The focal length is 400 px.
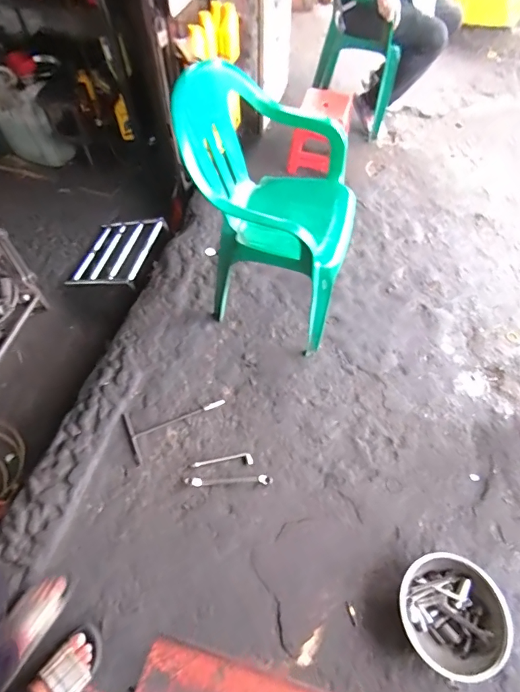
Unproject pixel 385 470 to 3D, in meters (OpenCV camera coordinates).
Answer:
(0.405, 0.403, 1.284)

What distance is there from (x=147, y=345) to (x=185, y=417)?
322 mm

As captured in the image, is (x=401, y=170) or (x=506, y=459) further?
(x=401, y=170)

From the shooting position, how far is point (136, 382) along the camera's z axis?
1399mm

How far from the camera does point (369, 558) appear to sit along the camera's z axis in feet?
3.74

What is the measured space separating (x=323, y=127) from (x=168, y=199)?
1077mm

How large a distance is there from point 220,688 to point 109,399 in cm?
89.3

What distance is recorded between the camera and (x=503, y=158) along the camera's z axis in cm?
211.2

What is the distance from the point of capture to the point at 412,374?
1.46 m

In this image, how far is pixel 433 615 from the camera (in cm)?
105.8

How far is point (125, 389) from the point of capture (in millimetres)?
1372

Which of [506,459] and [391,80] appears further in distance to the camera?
[391,80]

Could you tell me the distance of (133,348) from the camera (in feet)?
4.80

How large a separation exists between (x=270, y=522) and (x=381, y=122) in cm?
211.5

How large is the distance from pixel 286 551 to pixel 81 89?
227.7cm

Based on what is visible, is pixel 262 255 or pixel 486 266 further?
pixel 486 266

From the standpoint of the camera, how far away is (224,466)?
4.183 feet

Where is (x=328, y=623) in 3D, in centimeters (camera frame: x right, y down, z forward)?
(18.6, 75.0, 107.5)

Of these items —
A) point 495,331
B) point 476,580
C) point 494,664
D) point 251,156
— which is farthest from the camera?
point 251,156

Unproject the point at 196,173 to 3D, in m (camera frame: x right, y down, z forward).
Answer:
(-0.188, -0.511, 1.175)

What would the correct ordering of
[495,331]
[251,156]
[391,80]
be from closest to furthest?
[495,331], [391,80], [251,156]

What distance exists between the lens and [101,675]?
38.55 inches

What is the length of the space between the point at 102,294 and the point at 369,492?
1.33 m
